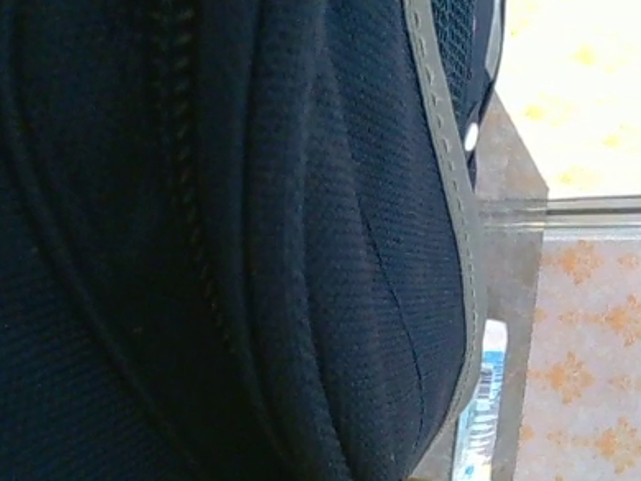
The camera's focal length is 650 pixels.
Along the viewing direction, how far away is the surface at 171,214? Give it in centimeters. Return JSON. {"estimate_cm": 6.3}
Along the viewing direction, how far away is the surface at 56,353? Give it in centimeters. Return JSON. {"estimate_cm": 6.4}
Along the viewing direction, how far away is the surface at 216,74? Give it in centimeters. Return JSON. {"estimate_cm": 5.6}
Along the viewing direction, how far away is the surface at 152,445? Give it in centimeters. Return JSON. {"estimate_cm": 7.1}
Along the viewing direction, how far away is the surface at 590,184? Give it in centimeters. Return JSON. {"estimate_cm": 73.3}
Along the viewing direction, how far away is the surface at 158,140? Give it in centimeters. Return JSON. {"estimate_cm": 6.1}
